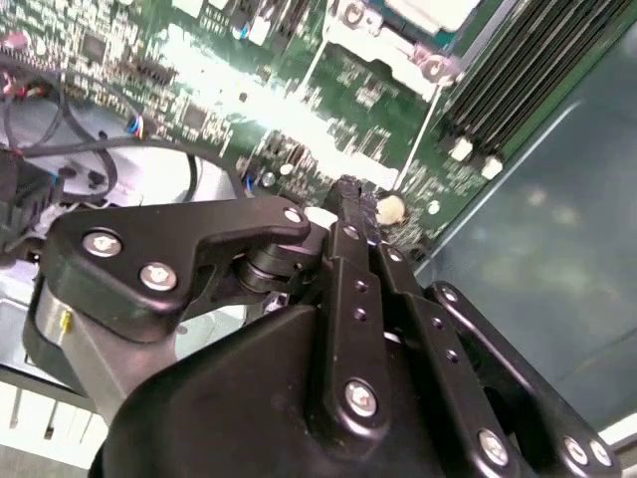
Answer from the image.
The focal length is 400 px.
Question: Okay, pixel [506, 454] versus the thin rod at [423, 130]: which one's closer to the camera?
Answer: Pixel [506, 454].

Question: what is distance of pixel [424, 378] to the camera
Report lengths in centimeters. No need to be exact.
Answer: 8 centimeters.

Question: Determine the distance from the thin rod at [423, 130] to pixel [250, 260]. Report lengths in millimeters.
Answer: 146 millimeters.

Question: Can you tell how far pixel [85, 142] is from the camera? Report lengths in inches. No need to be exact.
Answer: 8 inches.

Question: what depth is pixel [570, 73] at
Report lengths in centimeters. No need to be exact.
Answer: 19 centimeters.

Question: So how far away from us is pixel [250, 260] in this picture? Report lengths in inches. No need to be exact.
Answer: 4 inches.

